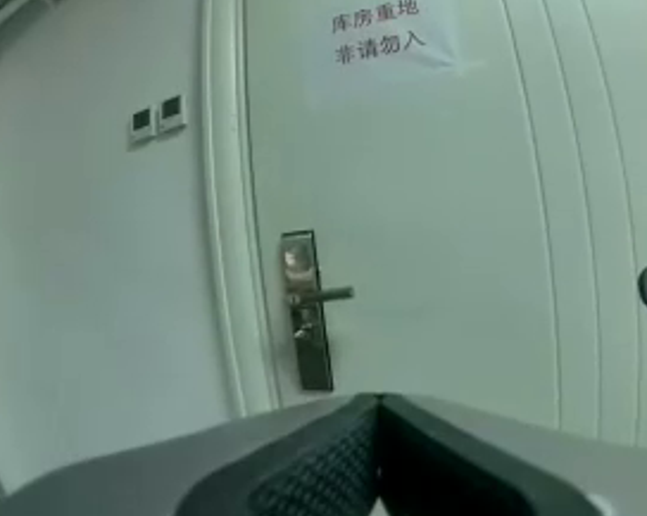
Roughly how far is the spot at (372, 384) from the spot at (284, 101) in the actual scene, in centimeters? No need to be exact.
59
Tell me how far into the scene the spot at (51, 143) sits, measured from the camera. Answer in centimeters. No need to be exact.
103
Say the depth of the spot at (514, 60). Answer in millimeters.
524
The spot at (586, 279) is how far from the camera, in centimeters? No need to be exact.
51
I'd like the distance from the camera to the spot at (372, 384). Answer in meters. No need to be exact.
0.67
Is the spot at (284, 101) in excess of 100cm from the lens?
No.
